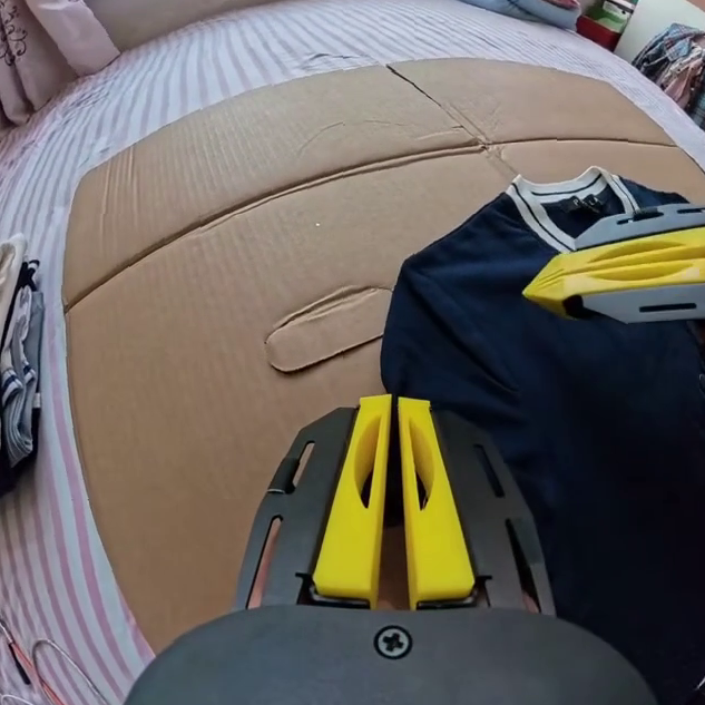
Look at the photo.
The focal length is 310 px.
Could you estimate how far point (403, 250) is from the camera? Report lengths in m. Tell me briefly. Looking through the camera, point (403, 250) is about 0.253 m away.
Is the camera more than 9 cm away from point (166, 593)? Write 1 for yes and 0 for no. 1
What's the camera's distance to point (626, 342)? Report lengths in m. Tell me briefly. Point (626, 342) has a depth from the camera of 0.211 m.
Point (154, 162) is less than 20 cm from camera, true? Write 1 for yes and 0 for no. 0
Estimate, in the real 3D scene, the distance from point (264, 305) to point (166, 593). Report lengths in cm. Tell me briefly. Measured in 3D, the distance from point (264, 305) to point (166, 593) is 22.8 cm.
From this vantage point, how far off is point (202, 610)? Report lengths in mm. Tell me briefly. From where the picture was taken, point (202, 610) is about 157 mm away.
